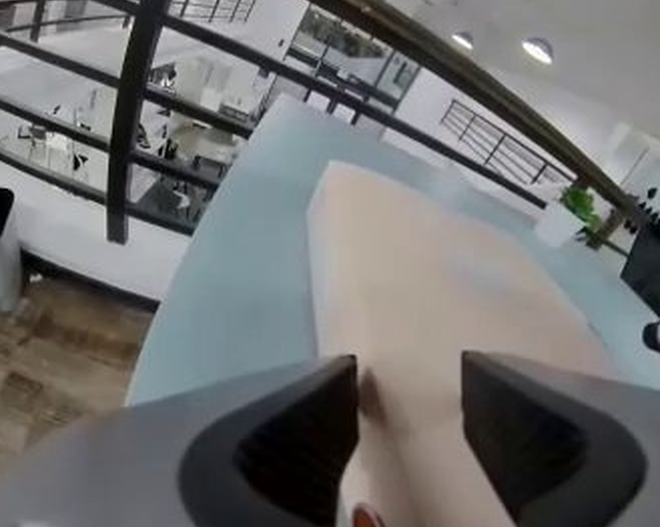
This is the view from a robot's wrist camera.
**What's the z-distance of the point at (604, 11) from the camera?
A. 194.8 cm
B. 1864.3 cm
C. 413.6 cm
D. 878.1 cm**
A. 194.8 cm

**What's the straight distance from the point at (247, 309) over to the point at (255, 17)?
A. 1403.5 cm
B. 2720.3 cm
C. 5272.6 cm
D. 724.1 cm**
D. 724.1 cm

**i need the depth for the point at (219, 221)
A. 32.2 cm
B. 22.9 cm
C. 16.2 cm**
B. 22.9 cm

